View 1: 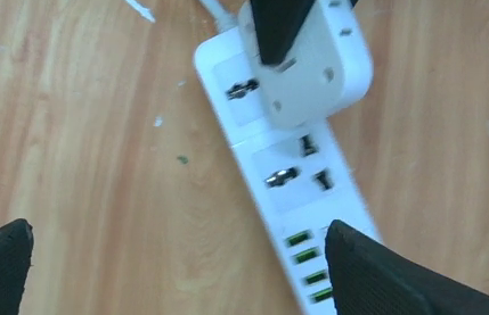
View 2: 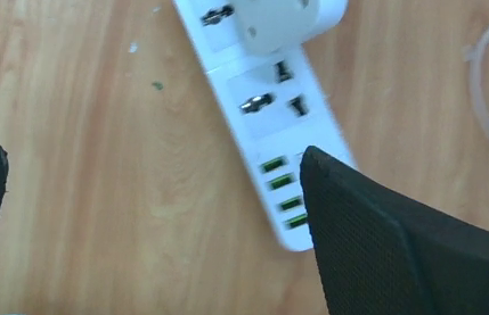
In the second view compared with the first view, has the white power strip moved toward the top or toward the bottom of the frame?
toward the top
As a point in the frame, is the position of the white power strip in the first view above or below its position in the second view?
below
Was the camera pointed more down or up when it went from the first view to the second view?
down
